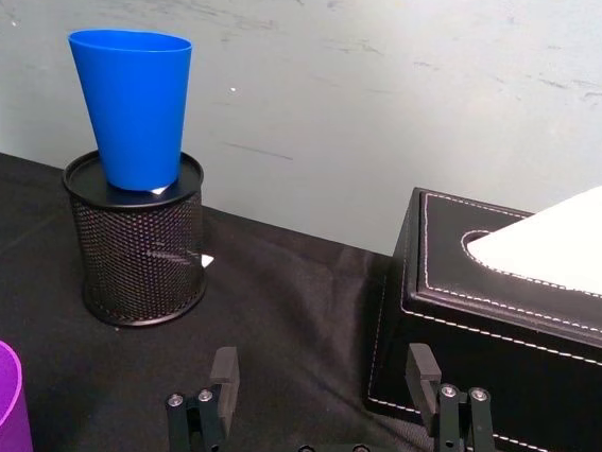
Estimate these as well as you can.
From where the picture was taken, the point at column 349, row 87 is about 58 cm away.
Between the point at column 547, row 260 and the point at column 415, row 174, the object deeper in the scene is the point at column 415, row 174.
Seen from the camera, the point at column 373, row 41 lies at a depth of 54 cm.
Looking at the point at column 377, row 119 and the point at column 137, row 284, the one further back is the point at column 377, row 119.
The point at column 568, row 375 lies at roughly 20 cm from the camera.
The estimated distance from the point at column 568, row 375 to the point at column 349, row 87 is 46 cm.
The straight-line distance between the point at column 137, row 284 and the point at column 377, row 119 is 43 cm.
